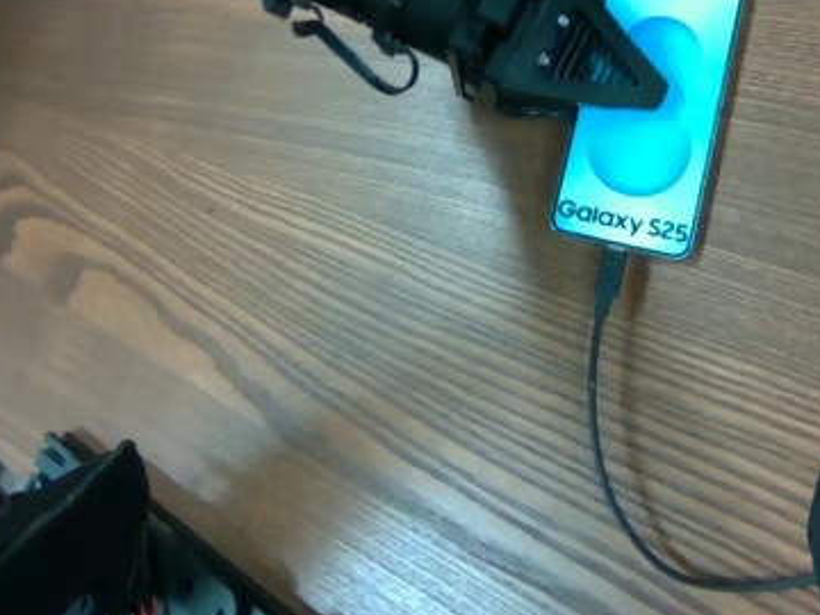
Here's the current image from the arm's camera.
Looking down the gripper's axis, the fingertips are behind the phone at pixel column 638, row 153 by 0.278 meters.
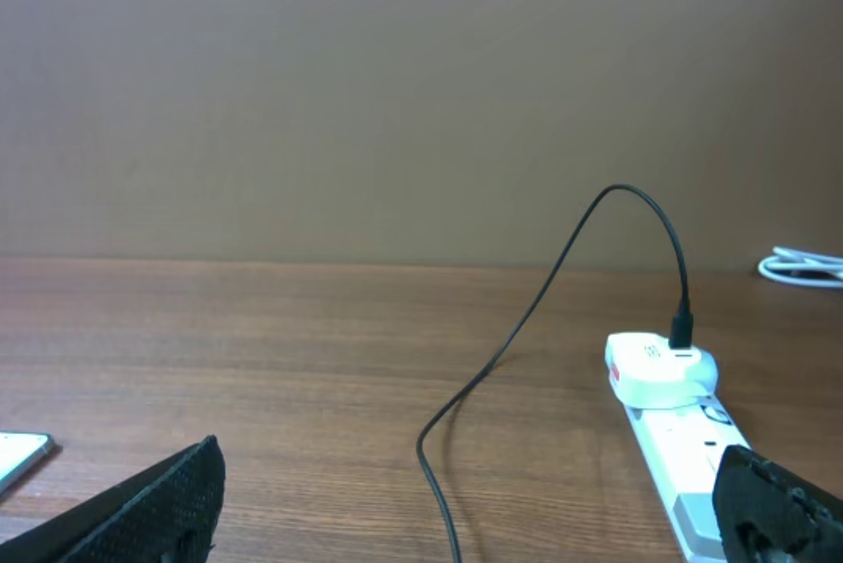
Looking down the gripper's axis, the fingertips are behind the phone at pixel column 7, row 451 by 0.194 meters.
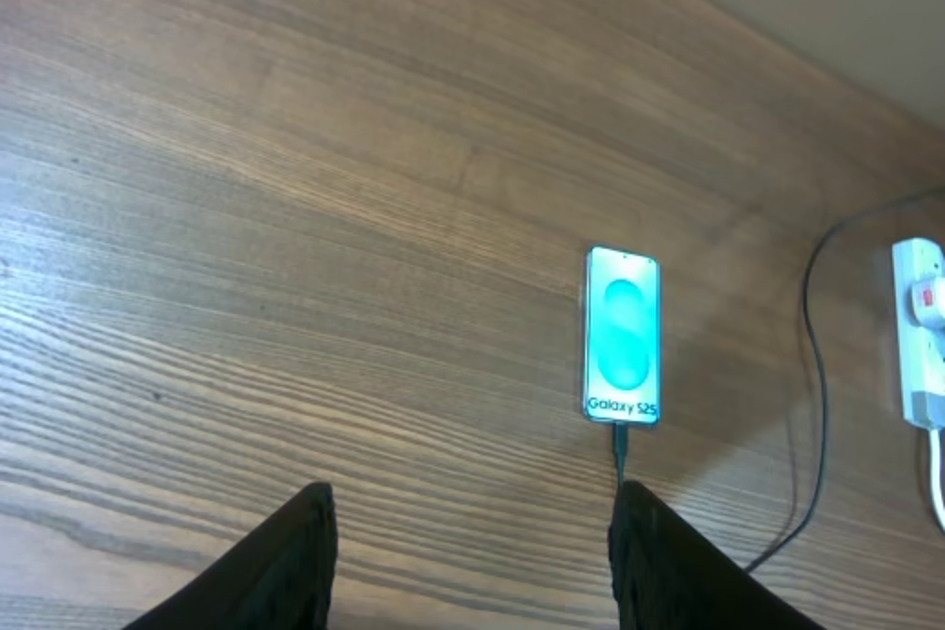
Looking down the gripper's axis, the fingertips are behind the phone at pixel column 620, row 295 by 0.378 meters.
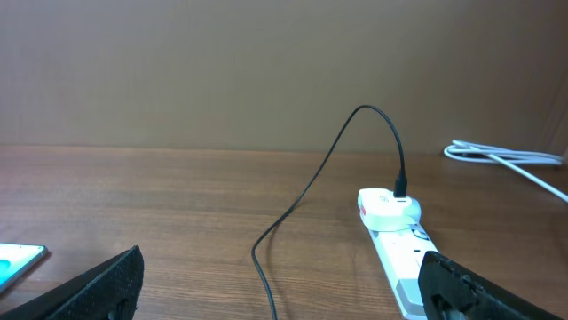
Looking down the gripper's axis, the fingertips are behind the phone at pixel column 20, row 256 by 0.190 meters.
